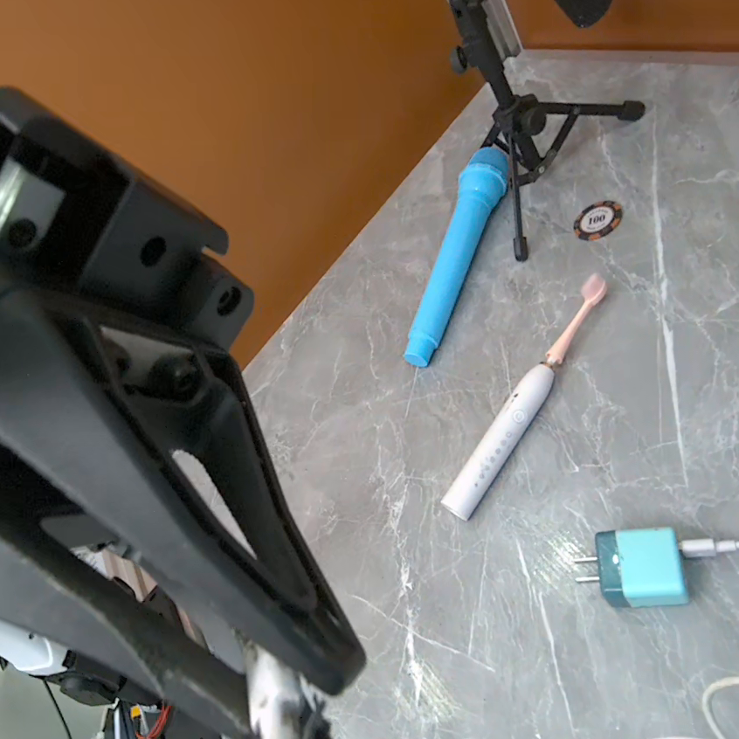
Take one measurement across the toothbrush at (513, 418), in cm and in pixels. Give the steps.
Physical size ≈ 21.7 cm
Opposite edges: (453, 512), (604, 280)
Size in the image = √((604 − 453)² + (512 − 280)²) = 277 px
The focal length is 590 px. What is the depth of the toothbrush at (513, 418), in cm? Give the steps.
Distance = focal length × physical size / size in the image = 590 × 21.7 / 277 = 46.2 cm
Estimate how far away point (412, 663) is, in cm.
45.1
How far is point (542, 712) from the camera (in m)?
0.38
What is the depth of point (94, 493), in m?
0.10
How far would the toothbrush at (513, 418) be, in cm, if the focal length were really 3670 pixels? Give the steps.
Distance = focal length × physical size / size in the image = 3670 × 21.7 / 277 = 287.5 cm
